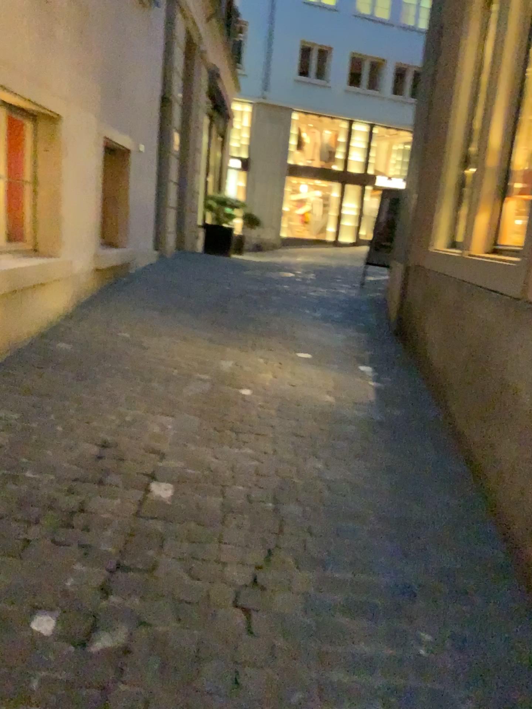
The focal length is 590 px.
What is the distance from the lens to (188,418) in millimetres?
3146

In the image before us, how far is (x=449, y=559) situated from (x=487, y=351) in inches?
36.9

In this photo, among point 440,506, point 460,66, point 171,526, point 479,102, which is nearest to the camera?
point 171,526

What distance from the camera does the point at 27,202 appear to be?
4484 millimetres

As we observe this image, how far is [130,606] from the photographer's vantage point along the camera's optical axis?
180 cm

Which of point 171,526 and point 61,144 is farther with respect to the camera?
point 61,144

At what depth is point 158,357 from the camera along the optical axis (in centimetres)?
400

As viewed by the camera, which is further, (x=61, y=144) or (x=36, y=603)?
(x=61, y=144)

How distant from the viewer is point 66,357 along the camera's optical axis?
12.4 ft

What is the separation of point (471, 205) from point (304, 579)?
238 cm

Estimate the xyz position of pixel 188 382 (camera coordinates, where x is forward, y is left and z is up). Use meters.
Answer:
(3.64, 0.47, -0.22)

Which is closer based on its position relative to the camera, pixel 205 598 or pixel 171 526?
pixel 205 598

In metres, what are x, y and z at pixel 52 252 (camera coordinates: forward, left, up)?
(4.75, 1.71, 0.76)

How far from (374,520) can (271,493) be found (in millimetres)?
437

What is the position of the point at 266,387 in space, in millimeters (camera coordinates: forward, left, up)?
(3666, -6, -255)

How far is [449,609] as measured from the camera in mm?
1863

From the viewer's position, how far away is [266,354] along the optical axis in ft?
14.0

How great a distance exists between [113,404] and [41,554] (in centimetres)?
127

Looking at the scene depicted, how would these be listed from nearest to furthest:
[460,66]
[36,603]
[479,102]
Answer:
1. [36,603]
2. [479,102]
3. [460,66]

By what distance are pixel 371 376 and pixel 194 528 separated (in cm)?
209

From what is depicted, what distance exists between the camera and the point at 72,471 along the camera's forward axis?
2502mm

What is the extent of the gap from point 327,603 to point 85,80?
460cm

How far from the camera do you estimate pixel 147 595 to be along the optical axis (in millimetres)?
1851
